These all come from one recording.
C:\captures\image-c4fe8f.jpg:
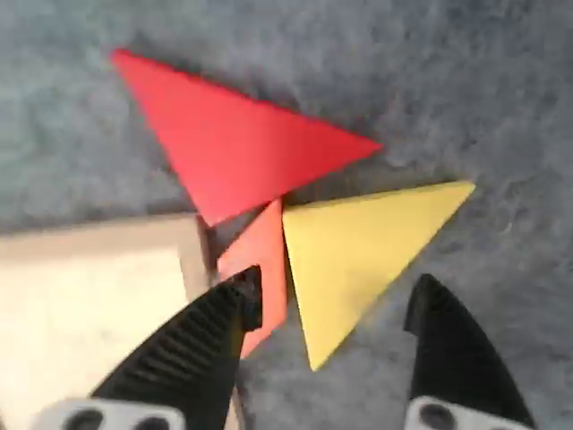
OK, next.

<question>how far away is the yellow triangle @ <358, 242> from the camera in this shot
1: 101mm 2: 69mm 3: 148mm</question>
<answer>3: 148mm</answer>
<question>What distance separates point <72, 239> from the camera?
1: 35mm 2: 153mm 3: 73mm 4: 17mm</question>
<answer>2: 153mm</answer>
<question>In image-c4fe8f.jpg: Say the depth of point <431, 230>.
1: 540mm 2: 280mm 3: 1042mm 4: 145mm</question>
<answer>4: 145mm</answer>
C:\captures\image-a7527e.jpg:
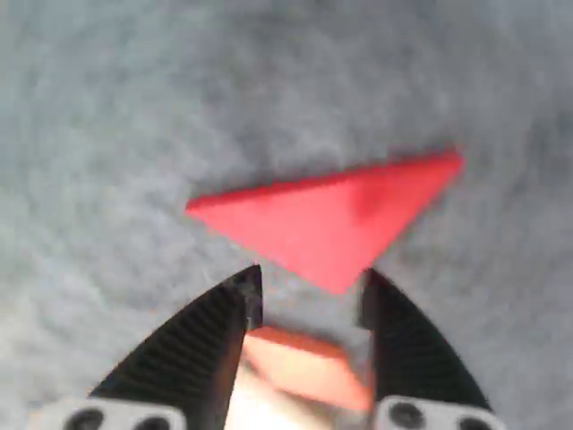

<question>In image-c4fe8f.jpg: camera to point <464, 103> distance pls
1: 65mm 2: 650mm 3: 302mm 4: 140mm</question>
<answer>4: 140mm</answer>
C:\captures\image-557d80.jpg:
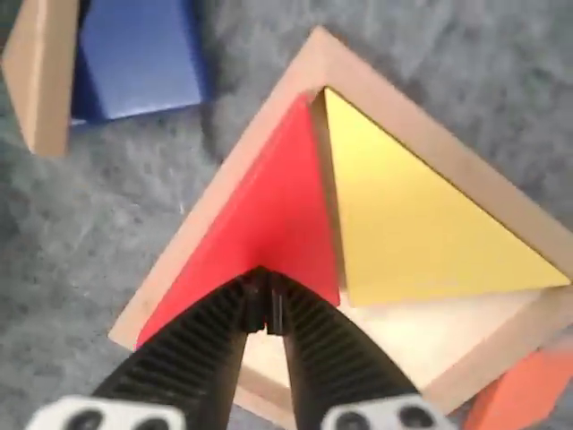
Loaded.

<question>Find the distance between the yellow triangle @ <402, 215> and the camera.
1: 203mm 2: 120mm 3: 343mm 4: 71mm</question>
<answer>2: 120mm</answer>
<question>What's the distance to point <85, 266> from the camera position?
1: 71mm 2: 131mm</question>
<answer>2: 131mm</answer>
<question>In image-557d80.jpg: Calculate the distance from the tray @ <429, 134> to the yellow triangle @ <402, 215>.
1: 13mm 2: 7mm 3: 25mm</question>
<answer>3: 25mm</answer>
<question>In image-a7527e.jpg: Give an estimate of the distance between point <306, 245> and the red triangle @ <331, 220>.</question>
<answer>15mm.</answer>
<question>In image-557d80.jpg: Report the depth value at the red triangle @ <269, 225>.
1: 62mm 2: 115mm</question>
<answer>2: 115mm</answer>
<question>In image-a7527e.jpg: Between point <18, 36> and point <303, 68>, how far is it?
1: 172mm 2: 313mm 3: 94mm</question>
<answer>3: 94mm</answer>
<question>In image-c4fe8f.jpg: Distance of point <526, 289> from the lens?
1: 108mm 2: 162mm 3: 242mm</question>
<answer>2: 162mm</answer>
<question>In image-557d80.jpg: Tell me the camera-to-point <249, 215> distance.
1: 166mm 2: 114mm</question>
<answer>2: 114mm</answer>
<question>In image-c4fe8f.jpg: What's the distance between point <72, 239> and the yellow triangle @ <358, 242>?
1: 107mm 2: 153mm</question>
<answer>1: 107mm</answer>
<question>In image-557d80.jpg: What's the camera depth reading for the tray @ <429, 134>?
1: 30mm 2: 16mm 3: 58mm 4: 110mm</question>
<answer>4: 110mm</answer>
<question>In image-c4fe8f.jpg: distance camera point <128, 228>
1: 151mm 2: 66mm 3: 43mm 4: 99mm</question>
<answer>1: 151mm</answer>
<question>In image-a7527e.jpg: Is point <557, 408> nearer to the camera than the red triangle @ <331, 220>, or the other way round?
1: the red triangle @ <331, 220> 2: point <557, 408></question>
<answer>1: the red triangle @ <331, 220></answer>
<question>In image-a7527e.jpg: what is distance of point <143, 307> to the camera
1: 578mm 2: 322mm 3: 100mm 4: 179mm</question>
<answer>4: 179mm</answer>
